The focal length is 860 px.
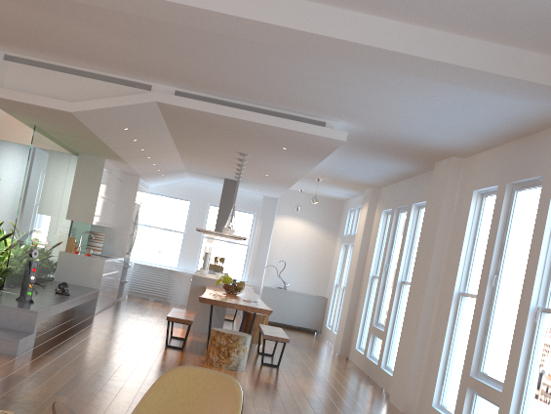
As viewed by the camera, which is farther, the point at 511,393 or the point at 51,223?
the point at 51,223

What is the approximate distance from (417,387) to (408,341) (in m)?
0.55

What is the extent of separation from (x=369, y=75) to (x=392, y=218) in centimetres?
621

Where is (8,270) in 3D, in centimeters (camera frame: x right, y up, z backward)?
(-292, -70, -953)

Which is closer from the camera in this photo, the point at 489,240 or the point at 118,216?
the point at 489,240

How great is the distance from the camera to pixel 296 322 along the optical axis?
55.8 ft

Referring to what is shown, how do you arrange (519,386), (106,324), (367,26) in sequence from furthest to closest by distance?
1. (106,324)
2. (519,386)
3. (367,26)

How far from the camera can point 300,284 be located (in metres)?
17.5

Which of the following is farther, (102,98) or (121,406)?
(102,98)

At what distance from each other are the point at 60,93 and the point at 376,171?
4.76 metres

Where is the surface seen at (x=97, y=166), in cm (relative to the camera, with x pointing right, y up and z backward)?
(-261, 59, -1280)

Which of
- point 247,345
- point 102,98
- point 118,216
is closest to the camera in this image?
point 102,98

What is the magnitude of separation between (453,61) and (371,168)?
247 inches

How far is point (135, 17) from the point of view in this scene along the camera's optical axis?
5.82 meters

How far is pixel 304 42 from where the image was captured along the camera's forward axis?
5250mm

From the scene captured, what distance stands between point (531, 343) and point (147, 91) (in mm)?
4186

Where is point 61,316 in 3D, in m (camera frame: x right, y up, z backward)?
(-2.85, -1.47, -11.58)

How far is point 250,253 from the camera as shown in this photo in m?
18.0

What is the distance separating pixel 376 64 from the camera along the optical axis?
5.43 metres

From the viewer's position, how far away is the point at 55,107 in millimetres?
8001

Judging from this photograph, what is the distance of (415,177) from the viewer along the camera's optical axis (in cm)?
1115

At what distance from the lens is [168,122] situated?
9387 mm

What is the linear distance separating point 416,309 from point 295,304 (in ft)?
26.4
